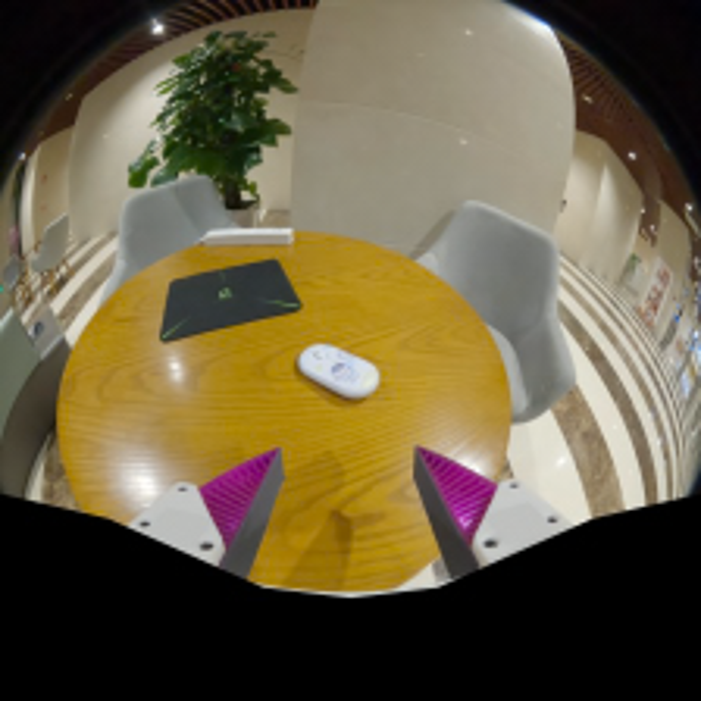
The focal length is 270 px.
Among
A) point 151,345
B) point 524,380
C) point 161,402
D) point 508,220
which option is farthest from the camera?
point 508,220

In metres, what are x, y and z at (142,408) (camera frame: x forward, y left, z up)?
(0.270, 0.270, -0.076)

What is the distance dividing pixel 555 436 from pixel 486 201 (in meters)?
1.463

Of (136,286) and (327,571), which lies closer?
(327,571)

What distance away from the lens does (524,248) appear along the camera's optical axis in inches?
35.40

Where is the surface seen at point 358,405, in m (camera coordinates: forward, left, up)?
(0.322, -0.009, -0.066)

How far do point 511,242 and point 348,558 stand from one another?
3.813 feet

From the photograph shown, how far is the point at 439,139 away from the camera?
829 mm

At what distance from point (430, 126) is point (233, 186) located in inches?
53.93

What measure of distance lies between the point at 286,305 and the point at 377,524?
355 millimetres

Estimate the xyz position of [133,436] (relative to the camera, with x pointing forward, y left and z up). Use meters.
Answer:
(0.239, 0.267, -0.106)

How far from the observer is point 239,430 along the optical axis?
0.915 ft

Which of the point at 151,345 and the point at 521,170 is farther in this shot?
the point at 521,170

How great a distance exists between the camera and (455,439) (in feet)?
0.975

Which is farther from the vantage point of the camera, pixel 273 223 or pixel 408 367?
pixel 273 223

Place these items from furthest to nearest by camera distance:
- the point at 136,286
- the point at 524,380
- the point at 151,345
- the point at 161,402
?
the point at 524,380, the point at 136,286, the point at 151,345, the point at 161,402

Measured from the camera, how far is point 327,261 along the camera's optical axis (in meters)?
0.580

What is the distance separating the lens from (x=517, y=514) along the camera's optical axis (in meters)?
0.072

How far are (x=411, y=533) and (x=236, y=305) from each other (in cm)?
41.9

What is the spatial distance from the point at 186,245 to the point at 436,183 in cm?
114.7

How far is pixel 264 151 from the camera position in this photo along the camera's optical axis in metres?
2.843

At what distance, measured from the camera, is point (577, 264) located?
3.926m

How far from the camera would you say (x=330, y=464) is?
0.865 feet
